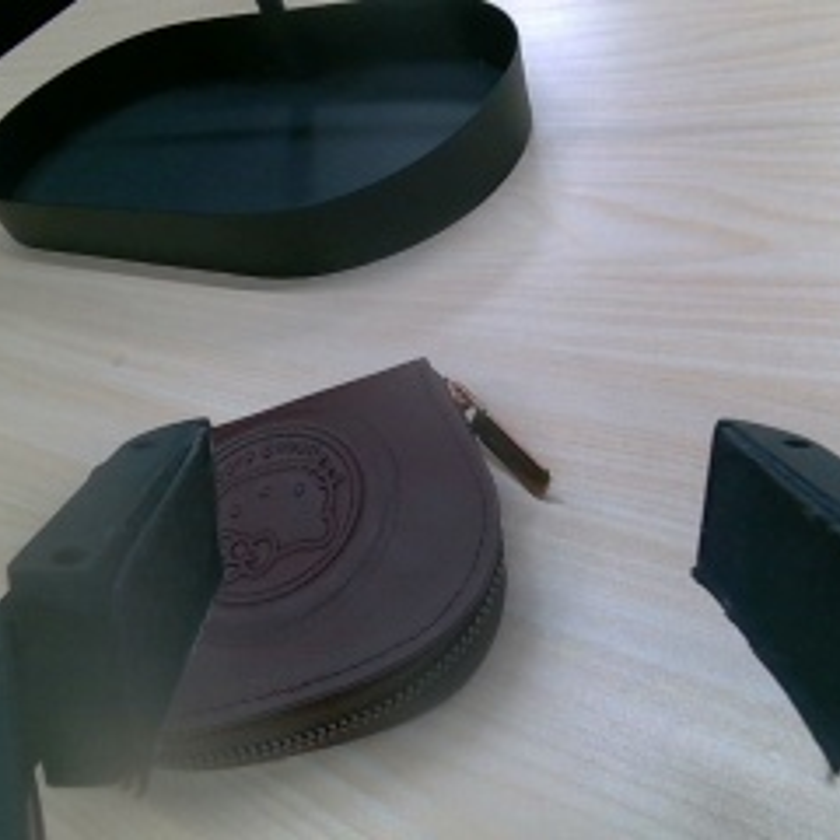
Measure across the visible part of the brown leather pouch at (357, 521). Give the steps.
Actual size: about 9.0 cm
Opposite edges: (318, 746), (384, 373)
Size in the image = sqrt((384 - 318)^2 + (746 - 373)^2) = 379 px
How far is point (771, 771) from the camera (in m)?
0.139
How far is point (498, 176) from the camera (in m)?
0.280
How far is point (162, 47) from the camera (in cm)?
42.4
